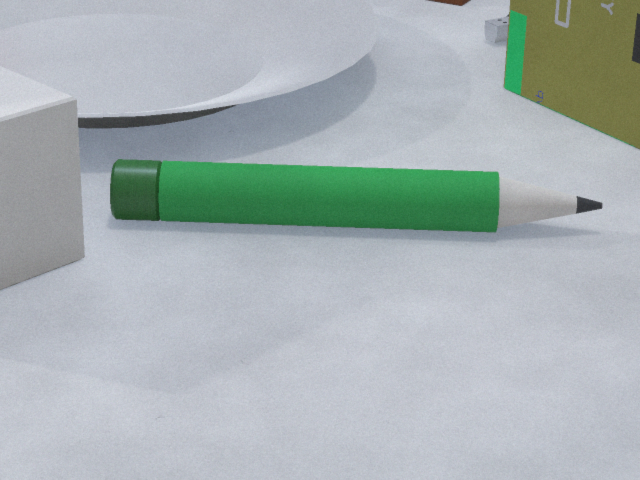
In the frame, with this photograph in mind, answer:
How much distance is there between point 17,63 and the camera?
564mm

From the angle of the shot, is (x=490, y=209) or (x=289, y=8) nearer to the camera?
(x=490, y=209)

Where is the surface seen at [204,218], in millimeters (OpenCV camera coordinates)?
(-34, -6, 446)

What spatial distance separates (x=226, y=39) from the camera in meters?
0.59

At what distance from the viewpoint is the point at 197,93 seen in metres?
0.54

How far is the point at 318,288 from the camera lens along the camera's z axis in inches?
16.37

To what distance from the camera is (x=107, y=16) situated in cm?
61.8

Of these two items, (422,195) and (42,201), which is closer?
(42,201)

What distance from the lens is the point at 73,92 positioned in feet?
1.76

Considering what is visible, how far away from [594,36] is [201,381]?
0.21 m

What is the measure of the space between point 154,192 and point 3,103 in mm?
58

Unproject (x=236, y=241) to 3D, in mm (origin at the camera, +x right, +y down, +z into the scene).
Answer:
(-24, 0, 441)

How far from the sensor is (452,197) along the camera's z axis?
43.9cm

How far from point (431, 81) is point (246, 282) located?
17.7 cm

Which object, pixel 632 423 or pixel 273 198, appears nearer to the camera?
pixel 632 423

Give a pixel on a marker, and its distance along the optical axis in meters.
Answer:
(331, 196), 0.440 meters

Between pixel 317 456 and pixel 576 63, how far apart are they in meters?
0.23

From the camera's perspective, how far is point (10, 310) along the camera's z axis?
0.40 m
